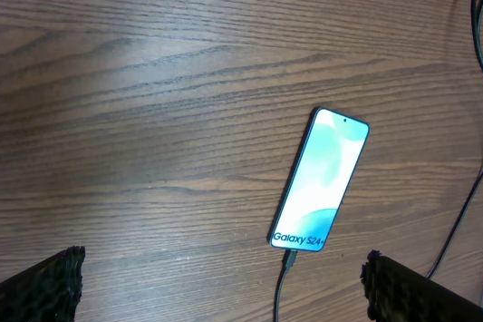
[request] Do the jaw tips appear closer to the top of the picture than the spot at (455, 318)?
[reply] Yes.
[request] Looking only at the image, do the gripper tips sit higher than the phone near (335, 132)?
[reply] No.
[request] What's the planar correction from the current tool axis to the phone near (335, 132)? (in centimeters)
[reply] Right 11.2 centimeters, down 3.4 centimeters.
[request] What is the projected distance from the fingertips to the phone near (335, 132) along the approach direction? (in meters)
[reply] 0.220 meters.
